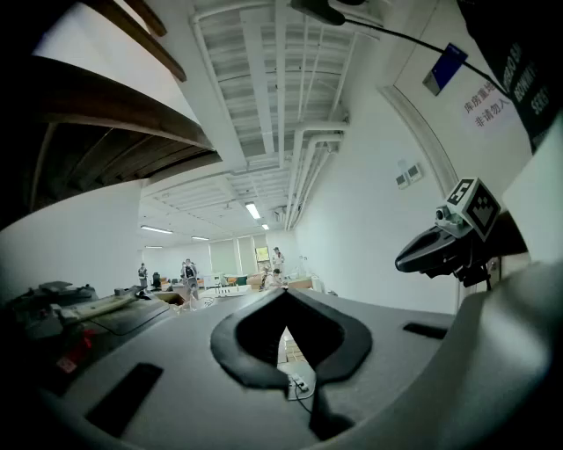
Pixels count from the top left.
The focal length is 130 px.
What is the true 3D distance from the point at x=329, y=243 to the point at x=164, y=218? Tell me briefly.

approx 4.43 m

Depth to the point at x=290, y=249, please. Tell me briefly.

Roughly 5.37 m from the viewpoint.

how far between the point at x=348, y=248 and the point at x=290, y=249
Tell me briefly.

Around 3.84 m.

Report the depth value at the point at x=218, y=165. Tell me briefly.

It's about 1.52 m away.

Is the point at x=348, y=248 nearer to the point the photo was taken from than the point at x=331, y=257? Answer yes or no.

yes

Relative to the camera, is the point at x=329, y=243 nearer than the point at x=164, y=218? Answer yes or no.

yes

